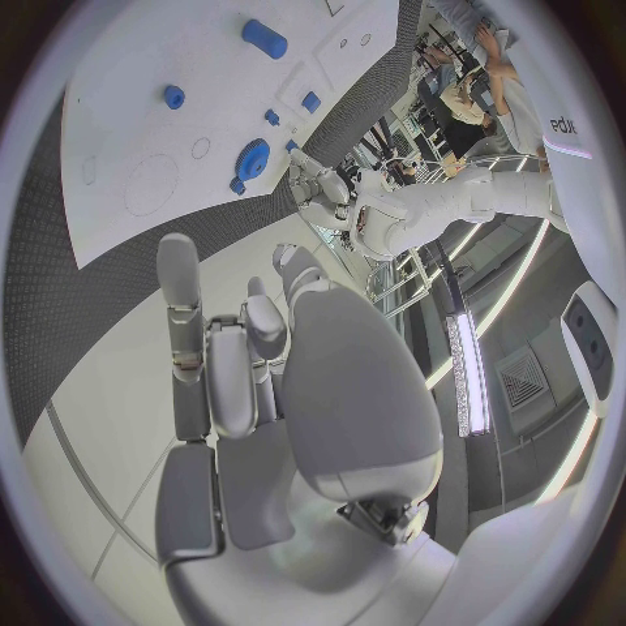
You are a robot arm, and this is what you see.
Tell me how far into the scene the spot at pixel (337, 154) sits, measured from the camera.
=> 52.0 centimetres.
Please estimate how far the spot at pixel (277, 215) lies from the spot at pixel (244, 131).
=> 43.8 centimetres.
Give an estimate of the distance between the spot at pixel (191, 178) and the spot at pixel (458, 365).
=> 82.6 centimetres.
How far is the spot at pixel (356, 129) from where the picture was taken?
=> 43.5 centimetres.
